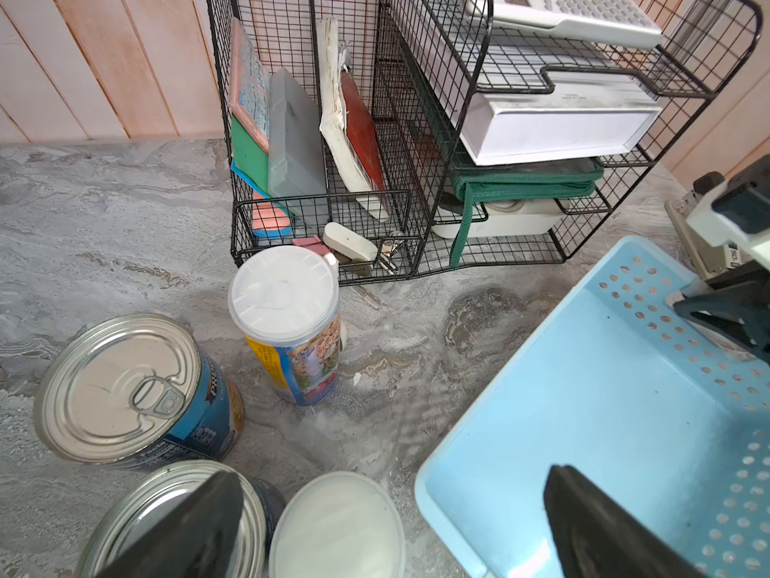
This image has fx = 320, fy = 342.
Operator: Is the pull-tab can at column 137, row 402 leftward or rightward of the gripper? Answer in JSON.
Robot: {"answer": "left"}
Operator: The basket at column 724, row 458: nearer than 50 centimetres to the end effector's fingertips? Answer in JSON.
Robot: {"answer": true}
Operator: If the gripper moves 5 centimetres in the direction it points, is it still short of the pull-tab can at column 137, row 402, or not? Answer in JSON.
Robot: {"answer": true}
